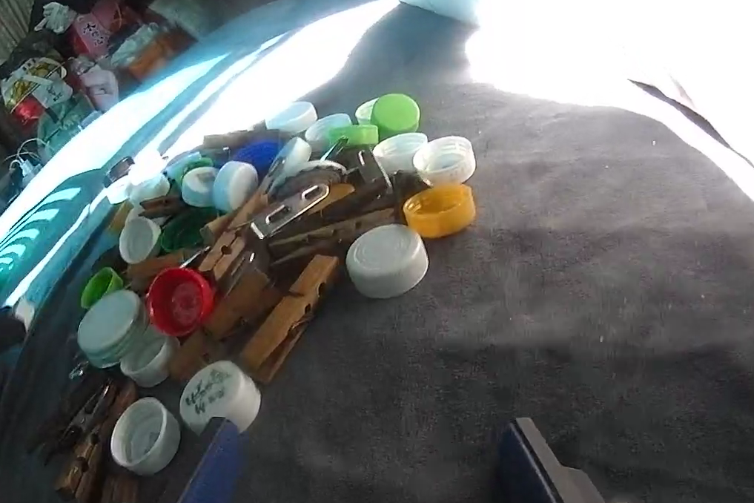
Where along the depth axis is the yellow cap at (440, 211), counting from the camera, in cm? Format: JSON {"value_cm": 18.8}
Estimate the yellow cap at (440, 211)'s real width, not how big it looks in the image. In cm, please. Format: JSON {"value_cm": 2.9}
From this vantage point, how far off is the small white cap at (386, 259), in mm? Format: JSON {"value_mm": 175}
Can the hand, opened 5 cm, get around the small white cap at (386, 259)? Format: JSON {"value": true}
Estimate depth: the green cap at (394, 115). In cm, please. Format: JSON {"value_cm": 25.7}
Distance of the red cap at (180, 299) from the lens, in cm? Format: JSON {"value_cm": 18.9}
